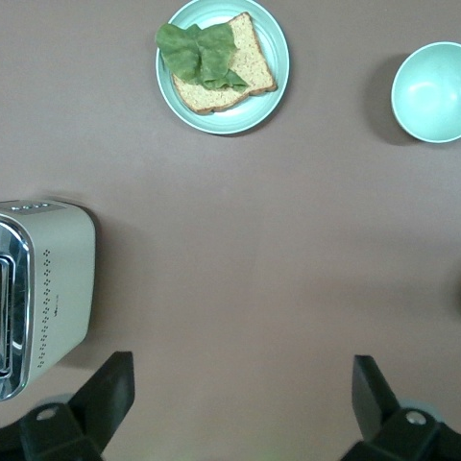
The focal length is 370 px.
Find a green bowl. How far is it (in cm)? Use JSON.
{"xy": [442, 84], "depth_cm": 54.9}
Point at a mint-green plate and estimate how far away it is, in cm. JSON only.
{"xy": [252, 117], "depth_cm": 56.9}
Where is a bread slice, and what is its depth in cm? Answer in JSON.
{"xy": [248, 61], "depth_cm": 54.7}
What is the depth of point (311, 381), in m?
0.643
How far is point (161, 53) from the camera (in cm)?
53.9
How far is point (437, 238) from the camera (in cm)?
59.6
